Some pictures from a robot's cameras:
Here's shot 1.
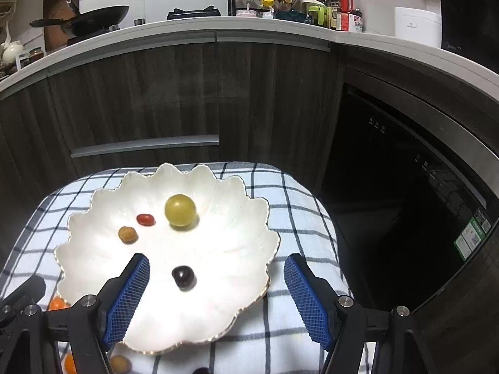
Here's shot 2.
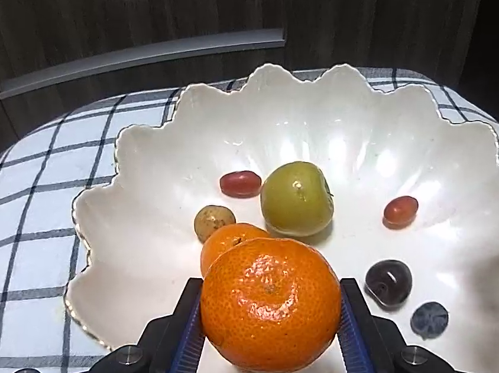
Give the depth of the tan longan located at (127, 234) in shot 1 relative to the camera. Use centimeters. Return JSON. {"value_cm": 30.2}
